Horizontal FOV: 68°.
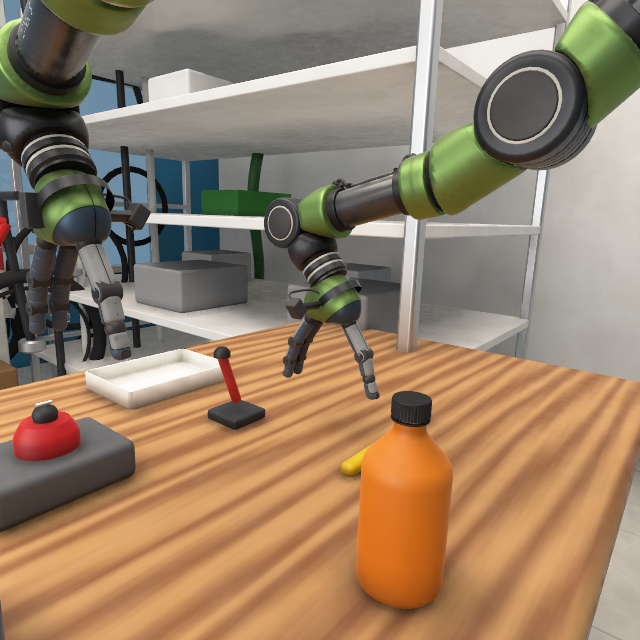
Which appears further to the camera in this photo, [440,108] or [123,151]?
[123,151]

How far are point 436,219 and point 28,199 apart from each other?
92.12 inches

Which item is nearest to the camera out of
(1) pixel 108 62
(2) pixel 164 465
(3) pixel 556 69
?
(3) pixel 556 69

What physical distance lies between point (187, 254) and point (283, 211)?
229.1cm

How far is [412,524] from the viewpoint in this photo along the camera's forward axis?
1.279 ft

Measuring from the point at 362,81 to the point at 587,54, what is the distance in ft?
3.097

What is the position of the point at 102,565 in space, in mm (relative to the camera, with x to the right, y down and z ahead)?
(-206, 233, 451)

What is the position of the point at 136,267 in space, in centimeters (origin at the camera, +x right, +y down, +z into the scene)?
(-81.4, -23.3, 211.1)

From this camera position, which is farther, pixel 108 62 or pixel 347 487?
pixel 108 62

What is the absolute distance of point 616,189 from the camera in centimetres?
202.4

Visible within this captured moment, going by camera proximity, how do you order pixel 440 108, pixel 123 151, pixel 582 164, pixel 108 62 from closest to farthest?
pixel 440 108 < pixel 582 164 < pixel 108 62 < pixel 123 151

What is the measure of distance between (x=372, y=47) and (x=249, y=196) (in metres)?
0.915

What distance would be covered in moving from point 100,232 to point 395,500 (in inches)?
13.82

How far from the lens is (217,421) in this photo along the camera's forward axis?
0.760 meters

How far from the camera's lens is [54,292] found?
0.512m

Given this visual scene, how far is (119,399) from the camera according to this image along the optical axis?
2.674 ft

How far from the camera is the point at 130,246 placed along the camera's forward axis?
275.6cm

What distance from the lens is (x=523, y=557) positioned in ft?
1.574

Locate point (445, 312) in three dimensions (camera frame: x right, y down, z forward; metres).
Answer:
(0.573, -0.034, 2.172)

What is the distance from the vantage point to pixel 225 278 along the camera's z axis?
211.2 centimetres

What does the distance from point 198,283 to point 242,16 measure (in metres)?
1.062

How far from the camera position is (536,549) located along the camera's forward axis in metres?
0.492

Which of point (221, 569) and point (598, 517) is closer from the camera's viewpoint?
point (221, 569)
